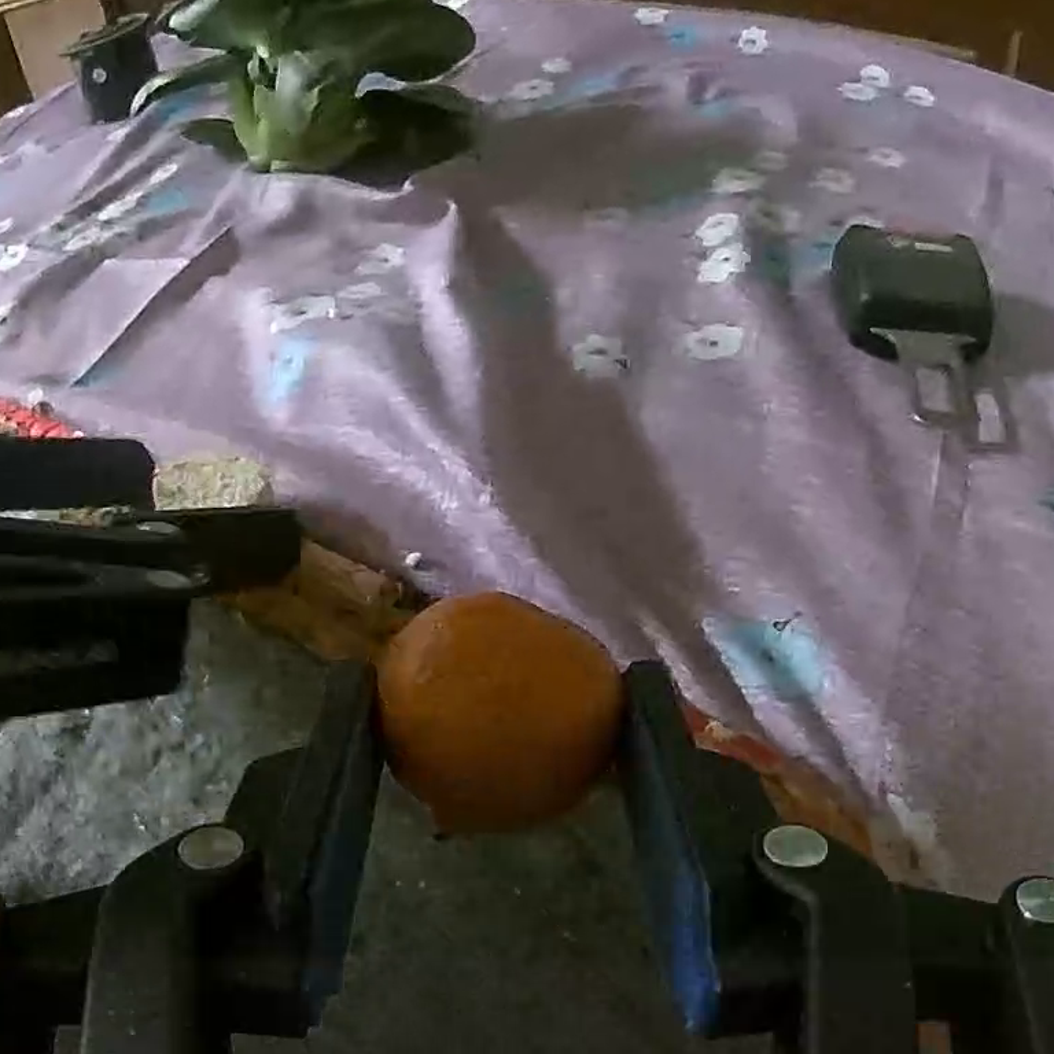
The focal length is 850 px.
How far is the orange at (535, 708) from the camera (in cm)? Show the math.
Real size ≈ 3.2 cm
Edges: (380, 719), (622, 703)
Size in pixels = √((622 − 380)² + (719 − 703)²) = 243 px
Distance from the camera = focal length × real size / size in pixels = 850 × 3.2 / 243 = 11.2 cm
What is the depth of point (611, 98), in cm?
39.9
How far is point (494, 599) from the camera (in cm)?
11.6
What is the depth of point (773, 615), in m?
0.187
